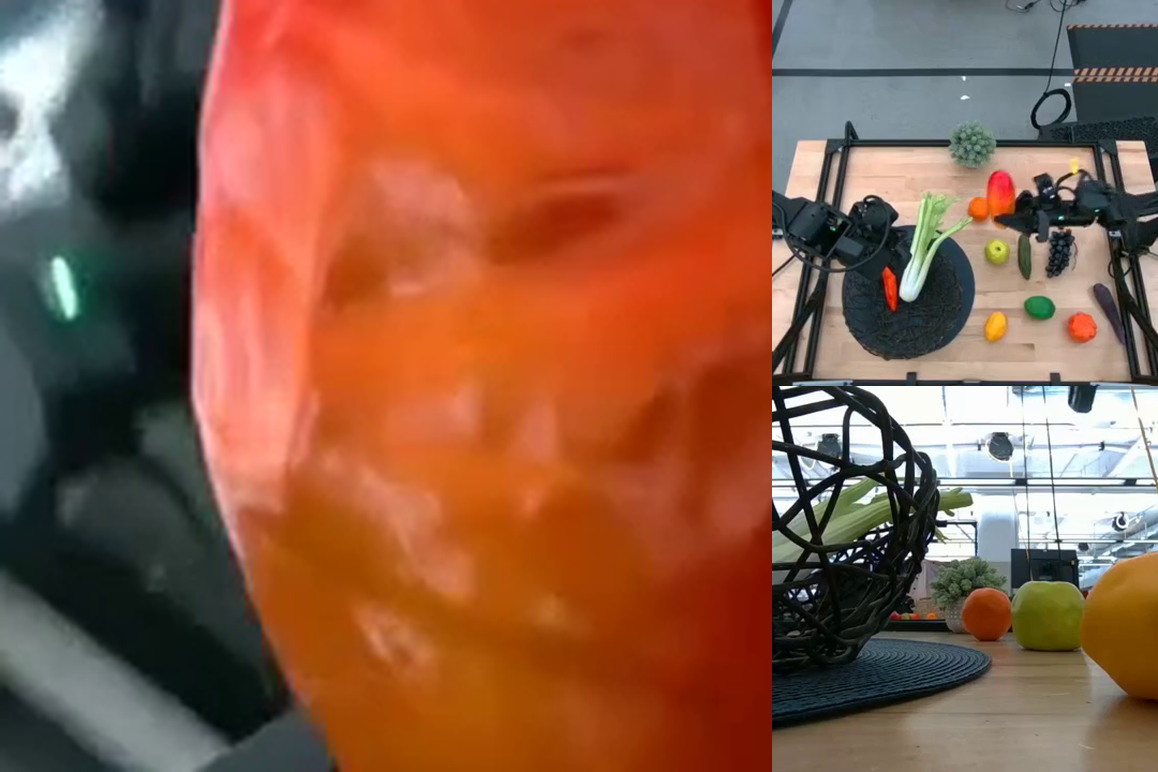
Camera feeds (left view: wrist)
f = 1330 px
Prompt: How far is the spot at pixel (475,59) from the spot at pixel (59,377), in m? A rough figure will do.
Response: 0.27 m.

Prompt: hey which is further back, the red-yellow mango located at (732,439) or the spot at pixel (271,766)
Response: The spot at pixel (271,766).

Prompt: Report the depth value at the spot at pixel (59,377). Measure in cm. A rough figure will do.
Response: 32 cm.

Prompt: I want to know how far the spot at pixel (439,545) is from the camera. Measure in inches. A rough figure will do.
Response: 3 in.

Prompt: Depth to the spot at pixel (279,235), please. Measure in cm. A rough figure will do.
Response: 8 cm.

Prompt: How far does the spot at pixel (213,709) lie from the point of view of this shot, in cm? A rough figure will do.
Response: 65 cm.

